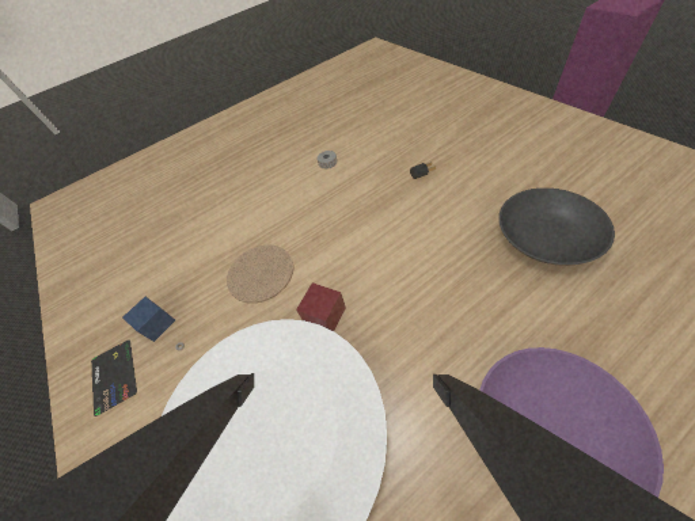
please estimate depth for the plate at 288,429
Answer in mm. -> 352 millimeters or so.
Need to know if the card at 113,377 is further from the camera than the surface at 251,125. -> no
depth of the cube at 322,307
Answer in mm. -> 391 millimeters, roughly.
